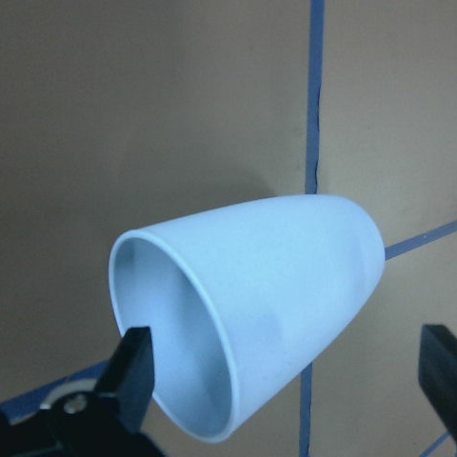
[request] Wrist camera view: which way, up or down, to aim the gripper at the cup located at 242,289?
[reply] up
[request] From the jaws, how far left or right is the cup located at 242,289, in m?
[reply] 0.015 meters left
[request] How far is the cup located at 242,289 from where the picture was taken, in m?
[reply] around 0.143 meters
